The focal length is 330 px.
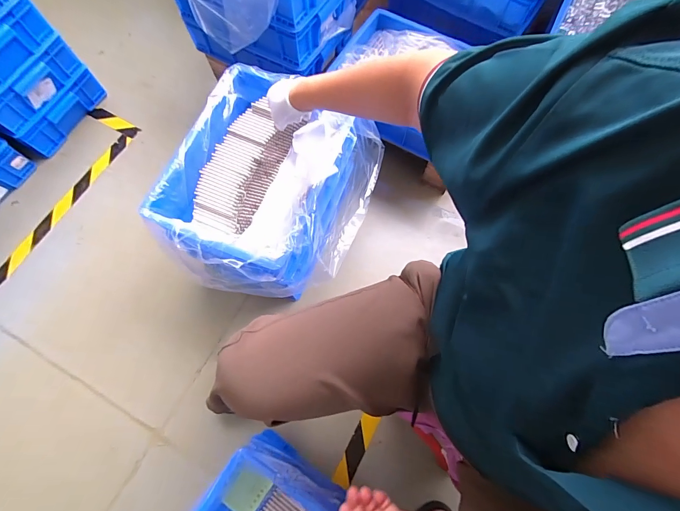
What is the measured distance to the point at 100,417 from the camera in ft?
2.676

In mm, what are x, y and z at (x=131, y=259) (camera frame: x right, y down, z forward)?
(-624, 12, 978)

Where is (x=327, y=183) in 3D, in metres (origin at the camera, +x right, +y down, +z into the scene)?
(-0.024, -0.145, 0.658)

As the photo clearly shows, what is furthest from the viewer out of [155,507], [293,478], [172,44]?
[172,44]

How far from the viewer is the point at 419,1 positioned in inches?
36.27

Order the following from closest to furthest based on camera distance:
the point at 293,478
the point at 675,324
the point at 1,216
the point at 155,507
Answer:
the point at 675,324 → the point at 293,478 → the point at 155,507 → the point at 1,216

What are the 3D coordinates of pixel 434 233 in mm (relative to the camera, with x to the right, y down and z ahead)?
(261, -61, 904)

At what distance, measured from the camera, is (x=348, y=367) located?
396mm

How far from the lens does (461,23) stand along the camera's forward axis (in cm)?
90.3

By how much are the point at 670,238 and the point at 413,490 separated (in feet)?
2.580

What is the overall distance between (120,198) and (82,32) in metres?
0.764

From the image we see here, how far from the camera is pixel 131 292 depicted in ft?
3.152

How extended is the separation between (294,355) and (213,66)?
1067 millimetres

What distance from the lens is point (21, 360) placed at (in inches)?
32.83

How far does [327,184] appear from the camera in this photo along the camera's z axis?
659 mm

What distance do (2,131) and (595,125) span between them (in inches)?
50.79

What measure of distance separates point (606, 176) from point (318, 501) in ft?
2.058

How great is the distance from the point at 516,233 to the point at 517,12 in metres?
0.893

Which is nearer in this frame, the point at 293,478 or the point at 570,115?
the point at 570,115

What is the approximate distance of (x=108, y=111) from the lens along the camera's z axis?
105.5cm

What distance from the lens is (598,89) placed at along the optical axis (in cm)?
18.2

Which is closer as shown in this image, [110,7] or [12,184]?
[12,184]

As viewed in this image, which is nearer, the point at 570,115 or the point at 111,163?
the point at 570,115
